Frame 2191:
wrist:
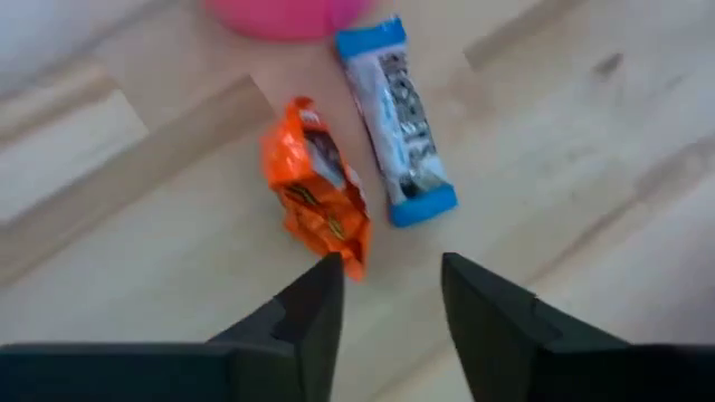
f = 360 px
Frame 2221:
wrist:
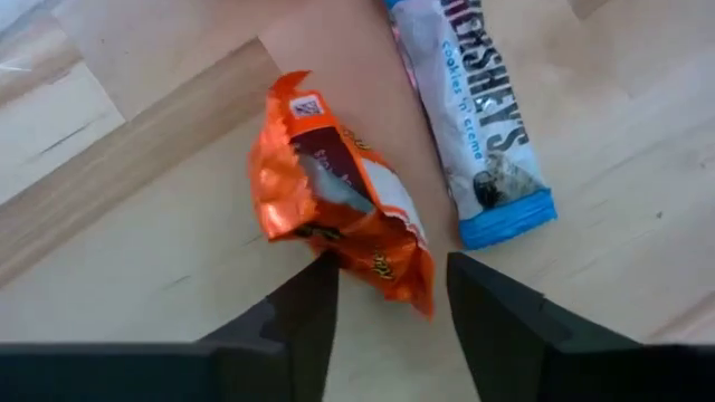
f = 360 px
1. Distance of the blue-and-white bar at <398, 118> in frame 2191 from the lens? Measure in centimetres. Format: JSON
{"estimate_cm": 16.7}
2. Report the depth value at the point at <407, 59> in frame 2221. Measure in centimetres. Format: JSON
{"estimate_cm": 11.7}
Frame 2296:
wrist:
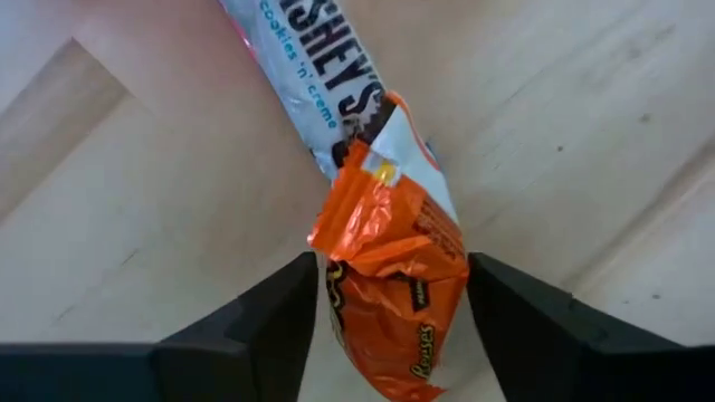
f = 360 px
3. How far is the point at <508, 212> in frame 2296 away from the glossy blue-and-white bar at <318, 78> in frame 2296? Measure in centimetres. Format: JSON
{"estimate_cm": 7.1}
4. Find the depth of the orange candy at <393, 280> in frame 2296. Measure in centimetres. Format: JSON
{"estimate_cm": 8.6}
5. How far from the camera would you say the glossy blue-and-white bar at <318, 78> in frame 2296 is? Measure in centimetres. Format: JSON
{"estimate_cm": 9.9}
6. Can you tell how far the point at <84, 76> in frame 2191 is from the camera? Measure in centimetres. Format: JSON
{"estimate_cm": 15.9}
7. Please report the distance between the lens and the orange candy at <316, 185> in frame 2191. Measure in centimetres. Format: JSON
{"estimate_cm": 14.6}
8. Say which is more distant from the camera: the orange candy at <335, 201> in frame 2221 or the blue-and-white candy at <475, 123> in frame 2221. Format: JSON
{"estimate": "blue-and-white candy"}
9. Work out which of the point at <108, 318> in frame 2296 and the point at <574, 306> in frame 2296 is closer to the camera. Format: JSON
{"estimate": "point at <574, 306> in frame 2296"}
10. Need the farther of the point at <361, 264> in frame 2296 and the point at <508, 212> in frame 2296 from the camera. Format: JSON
{"estimate": "point at <508, 212> in frame 2296"}
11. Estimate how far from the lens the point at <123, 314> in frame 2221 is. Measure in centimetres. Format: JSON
{"estimate_cm": 12.2}
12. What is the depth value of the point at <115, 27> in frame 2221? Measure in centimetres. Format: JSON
{"estimate_cm": 11.9}
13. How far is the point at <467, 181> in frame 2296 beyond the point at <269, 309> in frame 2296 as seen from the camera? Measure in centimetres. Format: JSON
{"estimate_cm": 4.4}
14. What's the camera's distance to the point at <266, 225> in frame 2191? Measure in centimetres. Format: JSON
{"estimate_cm": 17.1}
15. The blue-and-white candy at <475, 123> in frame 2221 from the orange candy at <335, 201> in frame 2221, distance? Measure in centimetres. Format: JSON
{"estimate_cm": 5.5}
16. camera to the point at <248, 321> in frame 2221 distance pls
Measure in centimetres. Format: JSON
{"estimate_cm": 6.5}
